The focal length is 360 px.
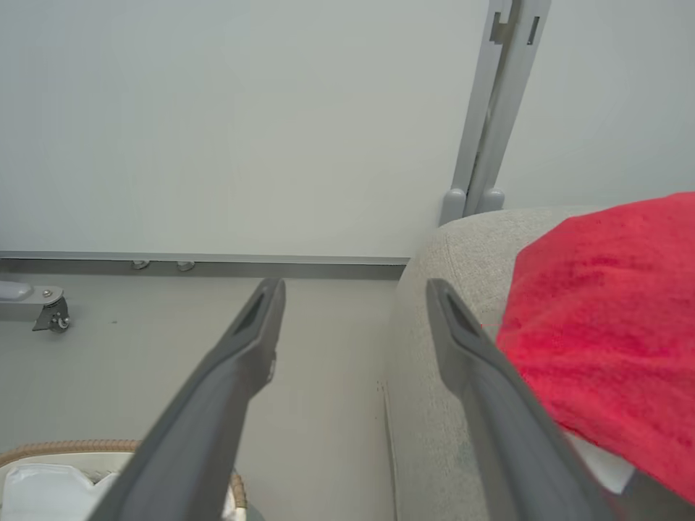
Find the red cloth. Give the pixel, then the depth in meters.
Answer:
[662,333], 0.135 meters

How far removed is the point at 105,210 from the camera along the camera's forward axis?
70.7 cm

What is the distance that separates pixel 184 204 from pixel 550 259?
0.673 metres

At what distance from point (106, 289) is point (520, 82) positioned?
3.034 feet

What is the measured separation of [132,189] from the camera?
2.234 ft

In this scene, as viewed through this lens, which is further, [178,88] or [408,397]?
[178,88]

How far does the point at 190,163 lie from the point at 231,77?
0.170 m

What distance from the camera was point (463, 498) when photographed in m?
0.205

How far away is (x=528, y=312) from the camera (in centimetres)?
18.0

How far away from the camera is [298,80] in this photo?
1.861 feet

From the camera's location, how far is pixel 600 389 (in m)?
0.134

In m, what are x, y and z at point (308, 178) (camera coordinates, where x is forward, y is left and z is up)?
(0.664, 0.072, 0.151)

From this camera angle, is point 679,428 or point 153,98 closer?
point 679,428

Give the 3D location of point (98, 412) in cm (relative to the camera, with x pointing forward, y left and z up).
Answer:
(56.3, 41.6, -25.3)

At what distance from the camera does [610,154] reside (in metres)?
0.634

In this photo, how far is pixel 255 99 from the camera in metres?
0.583

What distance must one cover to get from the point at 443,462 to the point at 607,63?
0.636 meters

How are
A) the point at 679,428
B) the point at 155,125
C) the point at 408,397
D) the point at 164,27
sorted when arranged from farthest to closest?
the point at 155,125 → the point at 164,27 → the point at 408,397 → the point at 679,428
